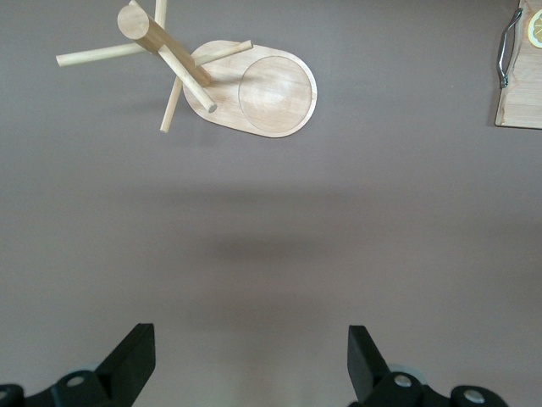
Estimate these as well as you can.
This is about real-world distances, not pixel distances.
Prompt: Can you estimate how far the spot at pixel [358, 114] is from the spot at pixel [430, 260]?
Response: About 11.9 in

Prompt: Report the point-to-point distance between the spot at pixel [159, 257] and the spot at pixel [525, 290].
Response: About 27.5 in

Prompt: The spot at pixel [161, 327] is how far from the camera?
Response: About 24.9 in

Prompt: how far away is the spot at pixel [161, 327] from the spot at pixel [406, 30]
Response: About 26.8 in

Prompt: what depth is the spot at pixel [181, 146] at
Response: About 21.8 in

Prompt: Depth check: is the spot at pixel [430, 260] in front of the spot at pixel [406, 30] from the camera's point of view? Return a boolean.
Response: False

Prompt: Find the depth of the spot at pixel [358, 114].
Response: About 21.6 in

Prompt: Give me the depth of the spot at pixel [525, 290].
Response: About 24.7 in

